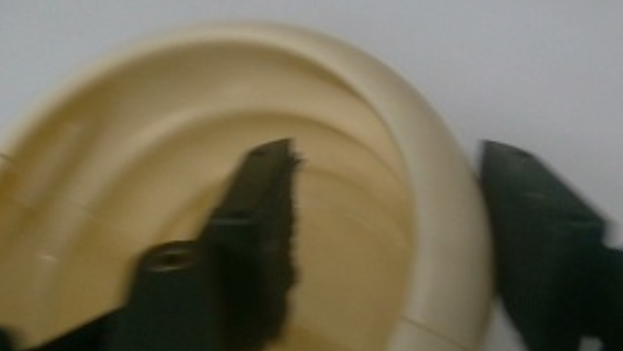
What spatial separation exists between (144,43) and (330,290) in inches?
4.04

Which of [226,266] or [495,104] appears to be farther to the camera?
[495,104]

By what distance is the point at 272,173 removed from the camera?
0.084 m

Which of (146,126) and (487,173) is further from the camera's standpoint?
(146,126)

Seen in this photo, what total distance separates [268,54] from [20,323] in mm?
73

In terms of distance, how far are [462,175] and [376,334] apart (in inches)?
3.68

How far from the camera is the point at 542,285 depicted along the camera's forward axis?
0.068 meters

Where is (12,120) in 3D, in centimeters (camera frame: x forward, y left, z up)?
(23.2, 14.0, 2.6)

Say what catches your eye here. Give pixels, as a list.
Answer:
- cup (197, 217)

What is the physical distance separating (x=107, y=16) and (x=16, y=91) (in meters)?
0.057

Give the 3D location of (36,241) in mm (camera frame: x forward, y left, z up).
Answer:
(107, 59, -14)

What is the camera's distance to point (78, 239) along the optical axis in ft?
0.388

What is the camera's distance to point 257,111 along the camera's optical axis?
0.119m

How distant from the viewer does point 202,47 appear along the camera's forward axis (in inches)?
3.90

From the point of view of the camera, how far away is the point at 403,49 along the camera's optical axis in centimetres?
20.7

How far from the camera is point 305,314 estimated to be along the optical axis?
0.542ft

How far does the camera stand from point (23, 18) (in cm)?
26.3

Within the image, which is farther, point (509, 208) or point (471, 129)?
point (471, 129)
